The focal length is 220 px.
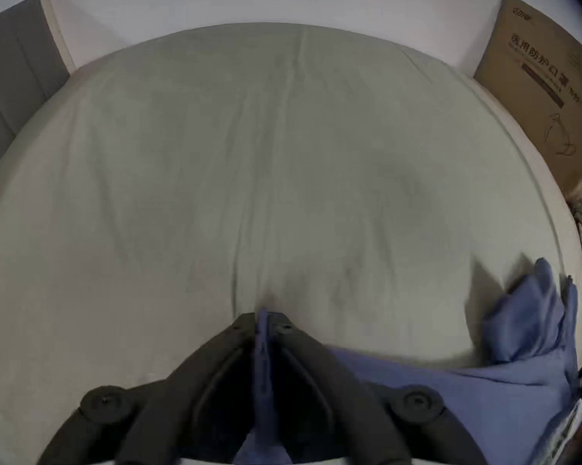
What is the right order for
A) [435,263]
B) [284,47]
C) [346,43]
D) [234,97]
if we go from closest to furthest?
[435,263]
[234,97]
[284,47]
[346,43]

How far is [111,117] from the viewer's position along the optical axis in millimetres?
179

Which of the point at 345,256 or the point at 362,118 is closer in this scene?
the point at 345,256

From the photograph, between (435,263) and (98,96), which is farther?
(98,96)

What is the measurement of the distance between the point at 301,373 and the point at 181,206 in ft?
0.406

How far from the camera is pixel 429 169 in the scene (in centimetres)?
18.1

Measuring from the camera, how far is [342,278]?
12.6cm

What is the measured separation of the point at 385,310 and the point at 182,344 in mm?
118

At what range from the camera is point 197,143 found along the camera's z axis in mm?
163

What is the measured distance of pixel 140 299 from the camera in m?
0.104

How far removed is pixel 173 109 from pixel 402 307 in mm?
273

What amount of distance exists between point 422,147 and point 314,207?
15.3cm

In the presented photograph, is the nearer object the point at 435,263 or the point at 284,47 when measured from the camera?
the point at 435,263

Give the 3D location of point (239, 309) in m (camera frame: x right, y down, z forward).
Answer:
(-0.027, 0.042, 0.111)

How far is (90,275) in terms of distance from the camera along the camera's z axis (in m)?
0.103

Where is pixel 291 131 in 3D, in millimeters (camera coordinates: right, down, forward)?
(3, -89, 179)

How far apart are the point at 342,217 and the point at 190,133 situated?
14.8 cm

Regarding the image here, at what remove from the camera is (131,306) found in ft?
0.332

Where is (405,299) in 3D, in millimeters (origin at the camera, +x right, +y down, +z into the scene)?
(74, 42, 124)

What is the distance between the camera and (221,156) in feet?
0.518

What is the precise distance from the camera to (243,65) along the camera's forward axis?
0.803 feet

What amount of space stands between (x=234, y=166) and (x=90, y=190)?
133 mm

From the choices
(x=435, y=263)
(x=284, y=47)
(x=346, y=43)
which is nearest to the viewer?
(x=435, y=263)
